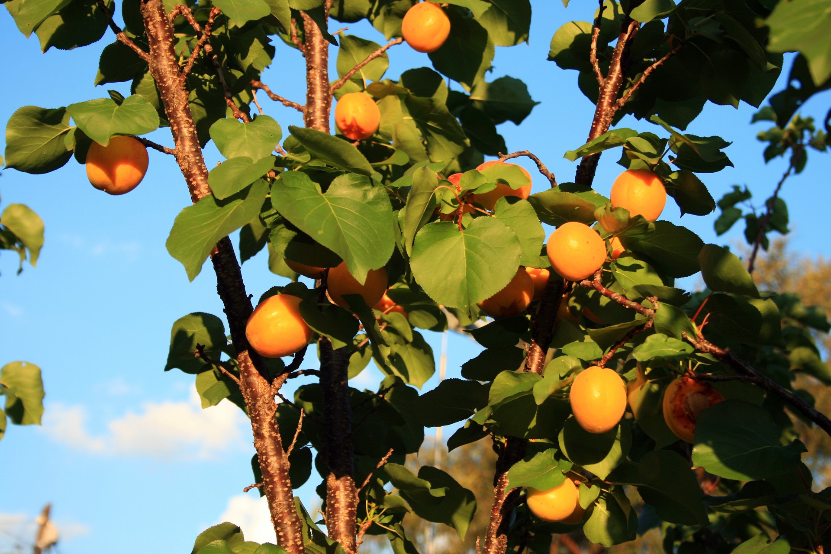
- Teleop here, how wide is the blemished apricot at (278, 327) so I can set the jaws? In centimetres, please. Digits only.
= 4
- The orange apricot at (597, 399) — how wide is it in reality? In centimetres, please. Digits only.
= 4
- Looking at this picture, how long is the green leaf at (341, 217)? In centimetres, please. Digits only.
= 9
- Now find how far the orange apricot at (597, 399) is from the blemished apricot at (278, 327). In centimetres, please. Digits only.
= 23
